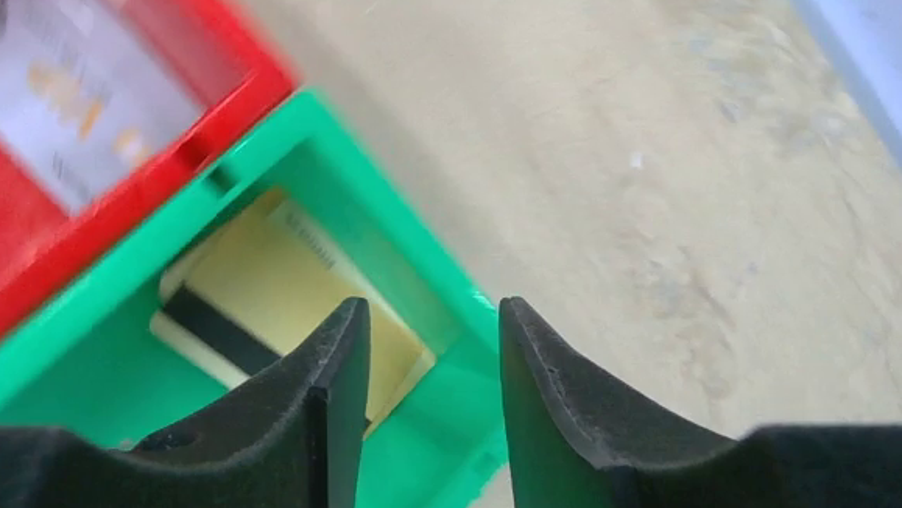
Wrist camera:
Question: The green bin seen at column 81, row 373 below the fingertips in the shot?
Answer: Yes.

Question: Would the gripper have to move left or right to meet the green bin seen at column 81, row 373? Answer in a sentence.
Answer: Relative to the end effector, the green bin falls on the left.

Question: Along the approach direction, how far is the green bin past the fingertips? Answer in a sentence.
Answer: Counting only the direction the gripper points, the green bin is ahead of the jaw tips by 26 mm.

